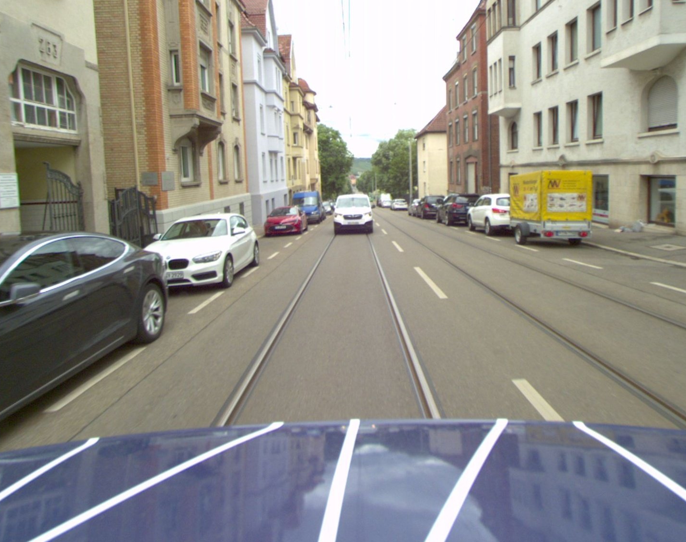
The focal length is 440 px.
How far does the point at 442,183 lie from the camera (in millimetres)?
51131

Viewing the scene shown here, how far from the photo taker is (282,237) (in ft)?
68.6

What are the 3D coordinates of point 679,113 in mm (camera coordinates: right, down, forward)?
(9359, -4355, 11342)

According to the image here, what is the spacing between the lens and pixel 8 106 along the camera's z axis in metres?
7.88

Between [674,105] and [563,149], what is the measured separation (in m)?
6.24

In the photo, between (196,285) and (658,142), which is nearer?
(196,285)

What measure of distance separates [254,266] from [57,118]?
17.8 ft

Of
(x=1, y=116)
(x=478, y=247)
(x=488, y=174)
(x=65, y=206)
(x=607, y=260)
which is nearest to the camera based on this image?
(x=1, y=116)

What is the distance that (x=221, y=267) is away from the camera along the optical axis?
814 cm

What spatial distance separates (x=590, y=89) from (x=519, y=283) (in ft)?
38.2

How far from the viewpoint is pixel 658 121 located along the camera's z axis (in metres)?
12.3

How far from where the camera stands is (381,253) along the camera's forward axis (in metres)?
13.3

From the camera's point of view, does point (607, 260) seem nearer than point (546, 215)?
Yes

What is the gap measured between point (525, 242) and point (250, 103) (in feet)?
66.7

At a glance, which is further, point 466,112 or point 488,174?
point 466,112

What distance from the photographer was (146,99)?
1285 centimetres

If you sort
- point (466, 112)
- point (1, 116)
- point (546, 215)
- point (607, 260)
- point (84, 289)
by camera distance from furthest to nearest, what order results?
point (466, 112) → point (546, 215) → point (607, 260) → point (1, 116) → point (84, 289)

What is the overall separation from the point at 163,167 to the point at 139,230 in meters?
2.10

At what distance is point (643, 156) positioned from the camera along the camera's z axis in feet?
42.0

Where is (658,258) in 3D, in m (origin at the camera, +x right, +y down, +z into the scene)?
(7.55, -0.32, 10.30)

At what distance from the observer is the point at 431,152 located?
50314 mm

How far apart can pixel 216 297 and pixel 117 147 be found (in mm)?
7974

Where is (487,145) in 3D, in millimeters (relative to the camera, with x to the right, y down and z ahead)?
(9948, -8618, 28812)
